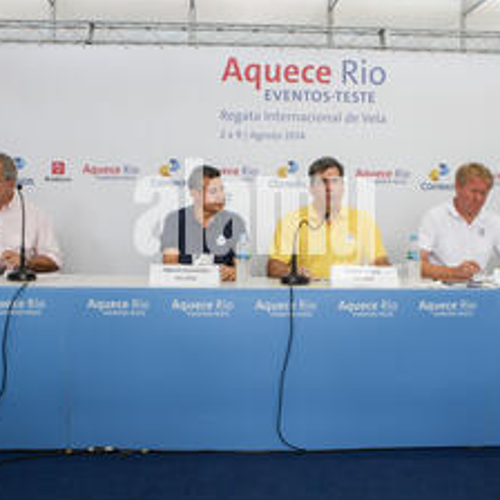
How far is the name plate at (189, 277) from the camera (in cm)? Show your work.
Edge pixels: (148, 275), (219, 277)
Physical span ~ 30.1 cm
Span in the image = sqrt((219 - 148)**2 + (277 - 275)**2) = 71 px
Focal length ~ 550 px
Depth = focal length * physical span / span in the image = 550 * 30.1 / 71 = 233.2 cm
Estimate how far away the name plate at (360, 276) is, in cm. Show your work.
Edge pixels: (329, 277), (400, 277)
Physical span ~ 30.3 cm
Span in the image = 400 - 329 = 71 px
Depth = focal length * physical span / span in the image = 550 * 30.3 / 71 = 234.7 cm
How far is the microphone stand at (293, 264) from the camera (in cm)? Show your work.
Edge pixels: (300, 220), (302, 285)
Physical span ~ 28.5 cm
Span in the image = sqrt((302 - 300)**2 + (285 - 220)**2) = 65 px
Depth = focal length * physical span / span in the image = 550 * 28.5 / 65 = 241.2 cm
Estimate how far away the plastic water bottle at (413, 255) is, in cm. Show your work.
Edge pixels: (411, 233), (413, 283)
Physical span ~ 23.6 cm
Span in the image = sqrt((413 - 411)**2 + (283 - 233)**2) = 50 px
Depth = focal length * physical span / span in the image = 550 * 23.6 / 50 = 259.6 cm
